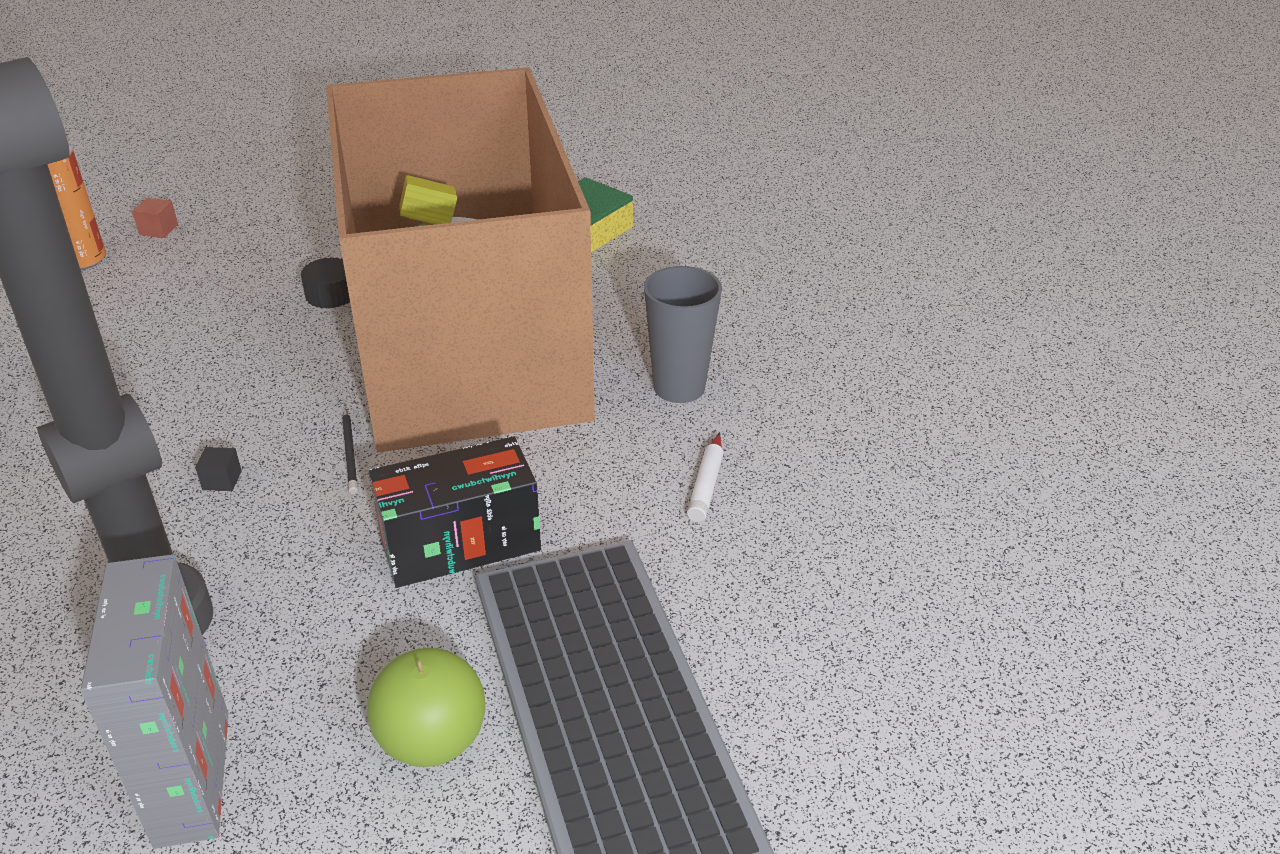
- Looking at this photo, what's the depth of the box located at (456, 510)?
(a) 910 millimetres (b) 3326 millimetres (c) 1740 millimetres
- a
- What depth would a depth sensor at the camera report for the point at (322, 118)?
(a) 6063 millimetres (b) 1600 millimetres (c) 11803 millimetres (d) 3115 millimetres
- b
- How far away from the viewer does the cap located at (325, 283) sit?
(a) 1227 millimetres (b) 2374 millimetres
- a
- Looking at this photo, is the point at (81, 230) or the point at (18, 306) farther from where the picture was taken?
(a) the point at (81, 230) (b) the point at (18, 306)
- a
- What depth does the camera see the point at (429, 438) at?
(a) 1069 millimetres (b) 1973 millimetres
- a
- What's the distance to the point at (361, 137) from the camera position?
(a) 5255 millimetres (b) 1948 millimetres (c) 1186 millimetres (d) 3200 millimetres
- c
- depth of the block located at (427, 201)
(a) 743 millimetres (b) 323 millimetres (c) 490 millimetres (d) 1127 millimetres
- d
